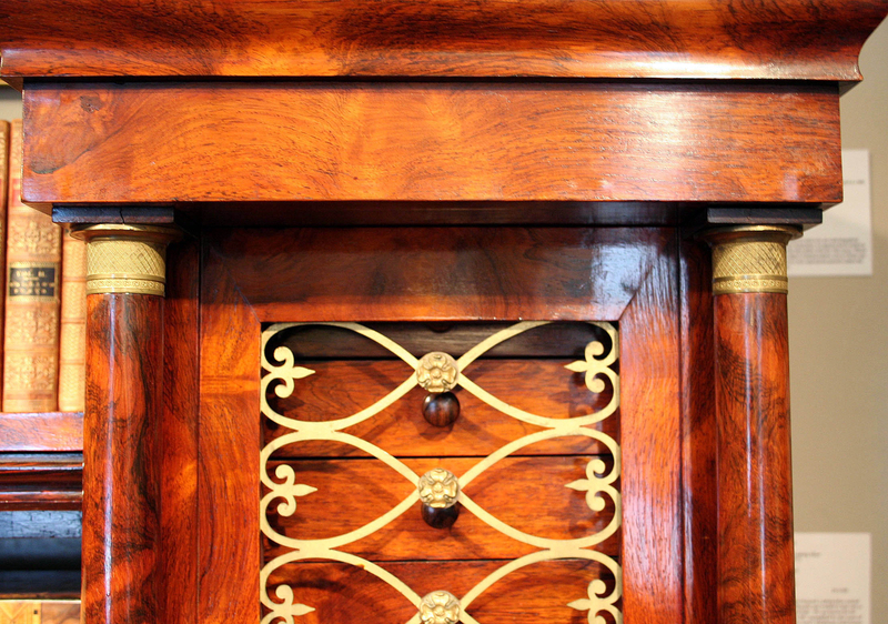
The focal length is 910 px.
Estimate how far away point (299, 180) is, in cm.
54.5
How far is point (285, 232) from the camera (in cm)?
61.8
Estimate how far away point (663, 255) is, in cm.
62.0
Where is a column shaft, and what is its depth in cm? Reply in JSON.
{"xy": [122, 459], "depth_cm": 54.9}
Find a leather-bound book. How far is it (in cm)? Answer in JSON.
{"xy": [72, 328], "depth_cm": 66.4}
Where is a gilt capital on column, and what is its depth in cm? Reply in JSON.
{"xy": [127, 258], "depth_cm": 56.2}
